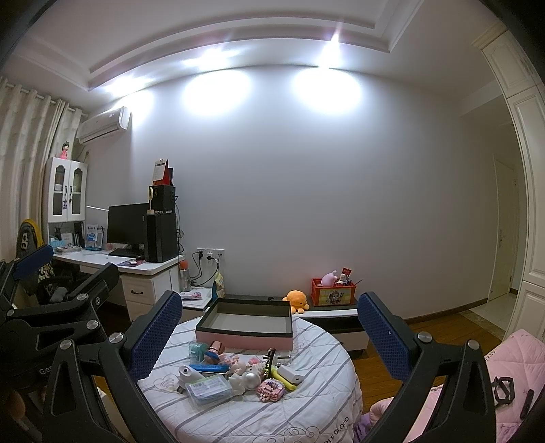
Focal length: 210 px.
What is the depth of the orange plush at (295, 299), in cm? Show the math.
True size: about 18.3 cm
Endpoints: (289, 291), (304, 312)
Apparent size = sqrt((304 - 289)^2 + (312 - 291)^2) = 26 px
Depth = focal length * true size / apparent size = 210 * 18.3 / 26 = 147.8 cm
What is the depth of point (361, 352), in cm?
136.9
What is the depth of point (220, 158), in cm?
165.6
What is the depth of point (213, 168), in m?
1.665
